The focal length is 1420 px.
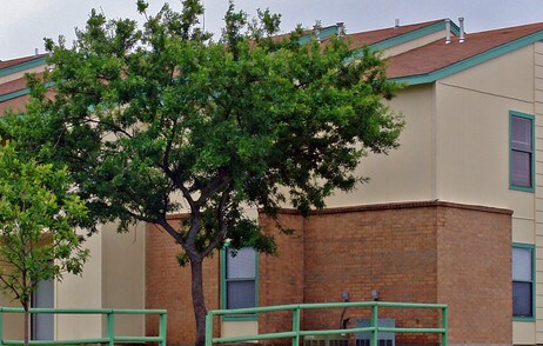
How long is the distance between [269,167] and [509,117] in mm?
7614

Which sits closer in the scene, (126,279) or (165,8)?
(165,8)

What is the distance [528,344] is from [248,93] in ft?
34.4

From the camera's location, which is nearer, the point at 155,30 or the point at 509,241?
the point at 155,30

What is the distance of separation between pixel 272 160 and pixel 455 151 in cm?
550

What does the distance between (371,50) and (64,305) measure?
30.8 feet

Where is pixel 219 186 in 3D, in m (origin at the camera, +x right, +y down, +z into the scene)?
(-0.97, 0.25, 26.46)

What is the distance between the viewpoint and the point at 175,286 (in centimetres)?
3208

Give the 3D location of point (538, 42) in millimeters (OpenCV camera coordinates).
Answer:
(6027, -2938, 33076)

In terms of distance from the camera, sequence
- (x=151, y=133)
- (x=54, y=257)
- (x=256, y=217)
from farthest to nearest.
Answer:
(x=256, y=217)
(x=151, y=133)
(x=54, y=257)

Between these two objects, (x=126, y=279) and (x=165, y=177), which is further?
(x=126, y=279)

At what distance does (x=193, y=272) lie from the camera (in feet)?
88.7

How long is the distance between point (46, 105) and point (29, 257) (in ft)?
32.1

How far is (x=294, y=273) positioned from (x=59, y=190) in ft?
46.5

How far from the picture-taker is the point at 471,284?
3053 centimetres

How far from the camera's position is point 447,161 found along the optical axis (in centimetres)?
3024

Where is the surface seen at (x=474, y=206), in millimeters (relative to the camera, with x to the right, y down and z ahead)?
(4280, 717, 30734)

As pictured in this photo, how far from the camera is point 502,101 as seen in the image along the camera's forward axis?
3187 centimetres

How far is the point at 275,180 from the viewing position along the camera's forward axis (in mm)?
27307

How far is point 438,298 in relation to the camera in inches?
1166

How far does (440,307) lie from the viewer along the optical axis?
1145 inches

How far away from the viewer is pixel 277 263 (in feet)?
101

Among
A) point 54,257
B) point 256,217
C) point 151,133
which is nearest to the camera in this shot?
point 54,257
